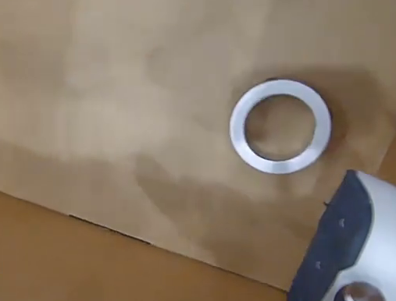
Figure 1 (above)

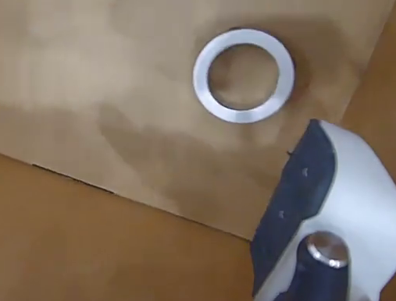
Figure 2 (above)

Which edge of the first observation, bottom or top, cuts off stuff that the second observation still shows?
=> bottom
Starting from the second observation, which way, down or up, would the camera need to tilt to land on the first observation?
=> up
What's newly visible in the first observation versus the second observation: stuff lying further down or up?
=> up
